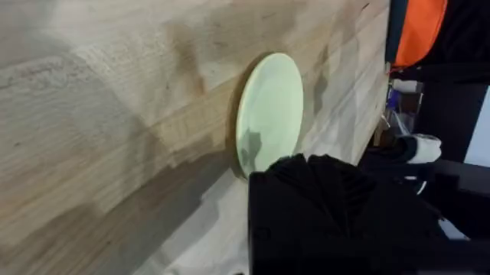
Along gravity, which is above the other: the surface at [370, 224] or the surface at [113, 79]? the surface at [370, 224]
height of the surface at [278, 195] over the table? 7.1 cm
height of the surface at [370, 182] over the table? 10.2 cm
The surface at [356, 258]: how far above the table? 10.9 cm
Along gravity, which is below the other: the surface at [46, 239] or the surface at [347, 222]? the surface at [46, 239]
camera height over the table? 11.9 cm
